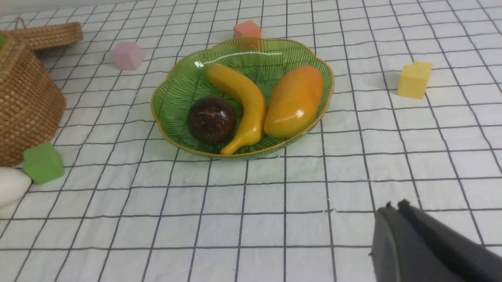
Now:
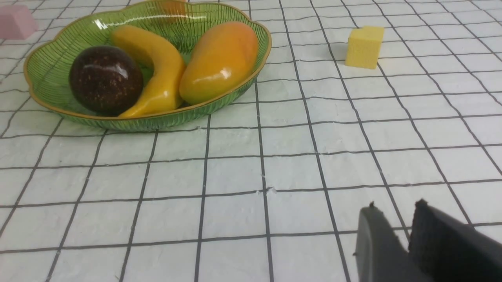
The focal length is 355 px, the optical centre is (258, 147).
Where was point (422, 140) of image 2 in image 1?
[455, 170]
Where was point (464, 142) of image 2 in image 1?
[491, 173]
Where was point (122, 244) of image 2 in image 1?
[234, 246]
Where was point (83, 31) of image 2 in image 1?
[185, 69]
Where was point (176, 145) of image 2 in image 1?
[262, 171]
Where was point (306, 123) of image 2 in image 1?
[361, 153]
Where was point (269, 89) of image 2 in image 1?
[331, 120]
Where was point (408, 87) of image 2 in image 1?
[449, 118]
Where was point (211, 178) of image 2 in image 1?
[289, 198]
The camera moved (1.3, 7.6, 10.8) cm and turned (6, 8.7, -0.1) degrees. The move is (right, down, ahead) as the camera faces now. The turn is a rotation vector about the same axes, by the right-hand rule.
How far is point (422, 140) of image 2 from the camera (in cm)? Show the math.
In image 1: (455, 170)
Lens distortion: small
Without the rotation = (455, 170) rotated by (-6, -8.7, 0.1) degrees = (391, 205)
Disparity in y = 205 - 140 = 65 px
Pixels from centre = 205 - 147 = 58 px
Depth = (focal length * move down - pixels from centre * move ahead) / disparity = (355 * 7.6 - 58 * 10.8) / 65 = (2698 - 626.4) / 65 = 2071.6 / 65 = 31.9 cm
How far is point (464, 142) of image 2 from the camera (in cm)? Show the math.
In image 1: (491, 173)
Lens distortion: small
Without the rotation = (491, 173) rotated by (-6, -8.7, 0.1) degrees = (423, 208)
Disparity in y = 208 - 142 = 66 px
Pixels from centre = 208 - 147 = 61 px
Depth = (focal length * move down - pixels from centre * move ahead) / disparity = (355 * 7.6 - 61 * 10.8) / 66 = (2698 - 658.8) / 66 = 2039.2 / 66 = 30.9 cm
